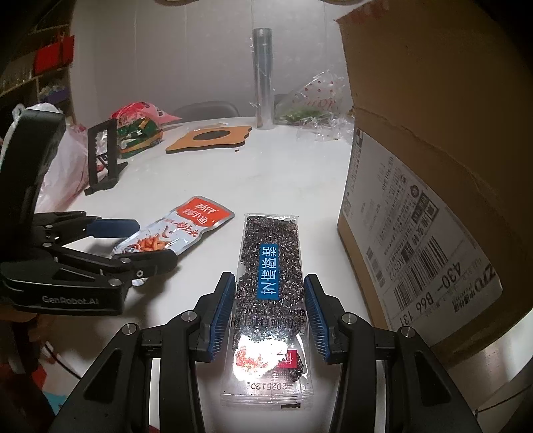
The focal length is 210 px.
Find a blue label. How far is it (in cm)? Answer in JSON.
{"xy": [269, 251], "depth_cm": 14.0}
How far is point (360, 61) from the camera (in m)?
0.083
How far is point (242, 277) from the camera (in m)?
0.125
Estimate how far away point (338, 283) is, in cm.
14.4
